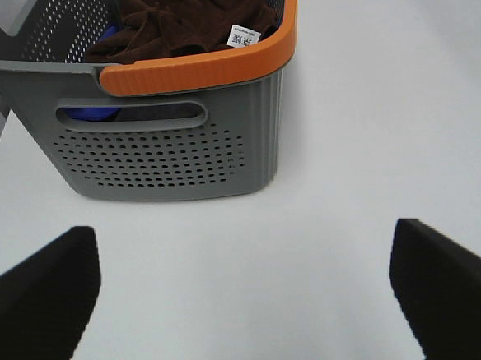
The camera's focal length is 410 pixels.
Q1. Give the depth of the orange-rimmed grey basket at x=217, y=152 relative to the camera. [centimeters] Roughly is fine.
A1. Estimated at 37 cm.

Q2. vertical distance from gripper axis to the white label at x=242, y=37 (end-effector frame) in centimeters? Roughly is fine.
A2. Moving 2 cm up aligns it.

Q3. how far forward along the gripper's axis is the white label at x=242, y=37 relative to the finger tips
[centimeters] Roughly is fine.
A3. Still 39 cm.

